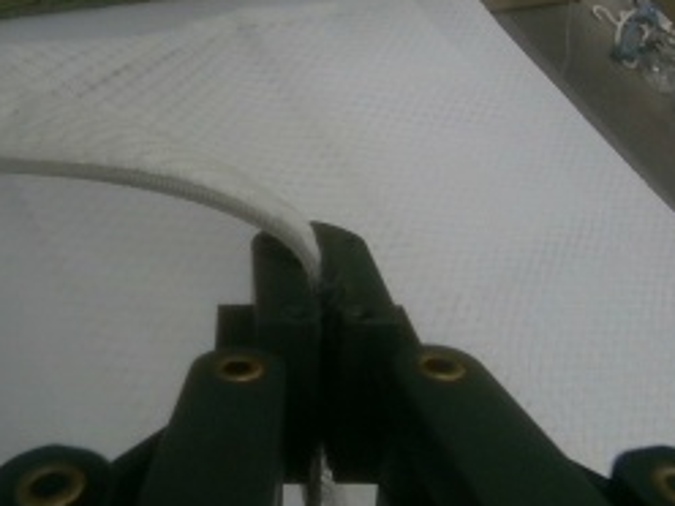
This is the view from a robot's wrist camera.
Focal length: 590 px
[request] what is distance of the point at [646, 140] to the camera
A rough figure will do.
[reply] 185 centimetres
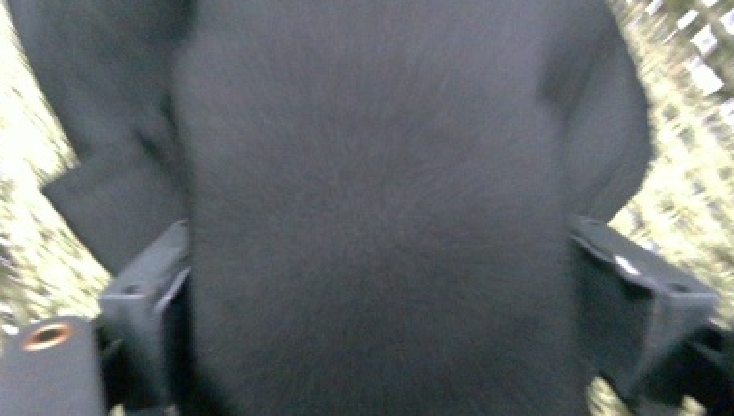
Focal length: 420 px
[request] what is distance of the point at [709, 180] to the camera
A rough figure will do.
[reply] 17 centimetres
